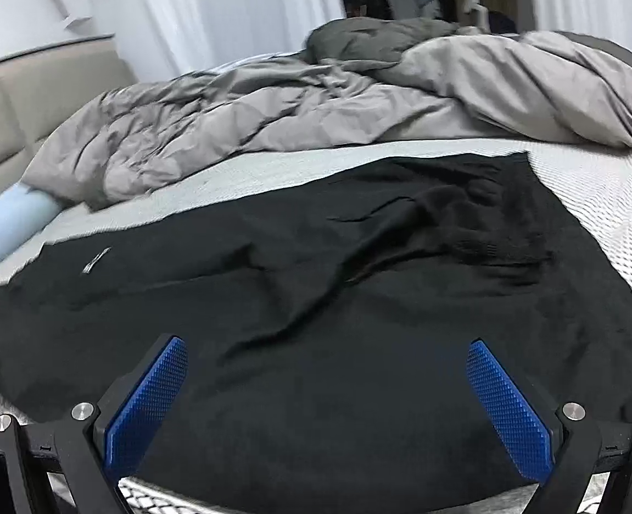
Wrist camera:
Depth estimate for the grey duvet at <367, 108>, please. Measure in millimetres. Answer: Approximately 675 mm.
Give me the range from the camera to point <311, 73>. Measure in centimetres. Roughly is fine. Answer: Approximately 78 cm.
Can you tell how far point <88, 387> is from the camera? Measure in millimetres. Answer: Approximately 247 mm.
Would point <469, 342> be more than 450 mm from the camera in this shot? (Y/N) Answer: N.
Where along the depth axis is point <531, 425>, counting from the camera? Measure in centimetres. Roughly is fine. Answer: Approximately 6 cm.
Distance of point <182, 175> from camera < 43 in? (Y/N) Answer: Y.
